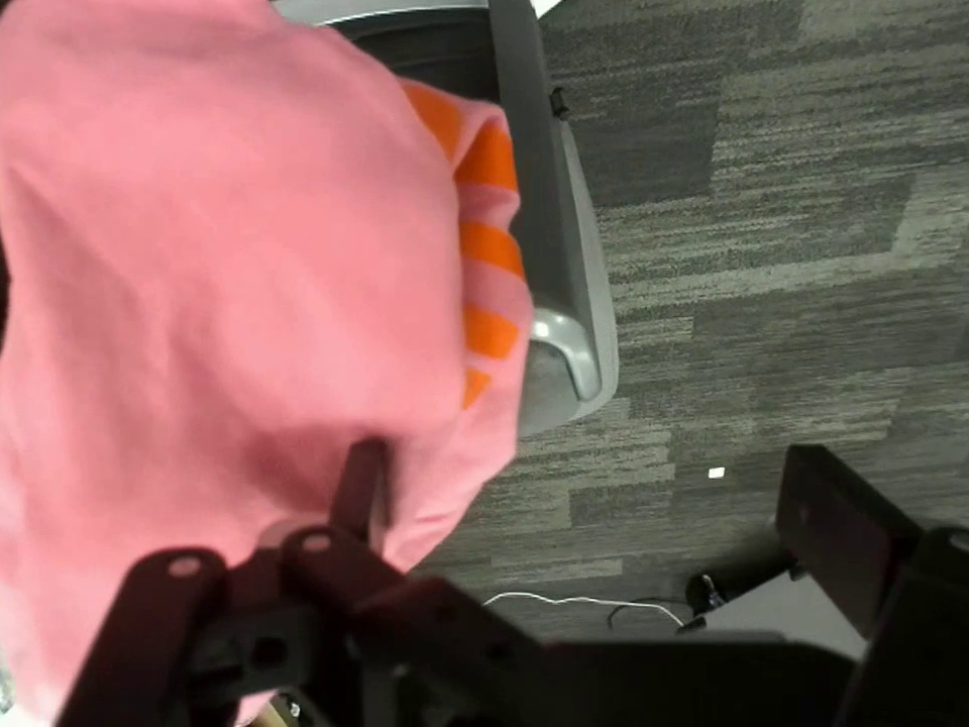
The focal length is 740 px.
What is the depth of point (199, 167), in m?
0.148
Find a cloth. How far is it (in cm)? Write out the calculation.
Pixel: (270, 311)
Endpoints: (4, 344), (517, 398)
Size in pixels = sqrt((517 - 4)^2 + (398 - 344)^2) = 516 px
Physical size: about 10.8 cm
Distance from the camera = focal length * physical size / size in pixels = 740 * 10.8 / 516 = 15.5 cm
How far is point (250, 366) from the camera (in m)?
0.152
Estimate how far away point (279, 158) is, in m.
0.148
